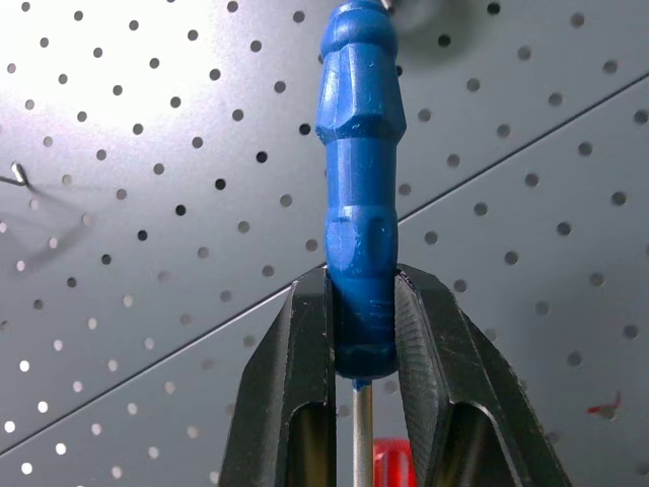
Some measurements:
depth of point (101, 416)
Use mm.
237 millimeters
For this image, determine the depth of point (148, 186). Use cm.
23.7 centimeters
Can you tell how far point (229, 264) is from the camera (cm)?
22.6 centimeters
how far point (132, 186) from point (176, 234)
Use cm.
4.2 centimeters
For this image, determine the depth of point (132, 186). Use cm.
24.0 centimeters
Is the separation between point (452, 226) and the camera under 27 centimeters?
Yes
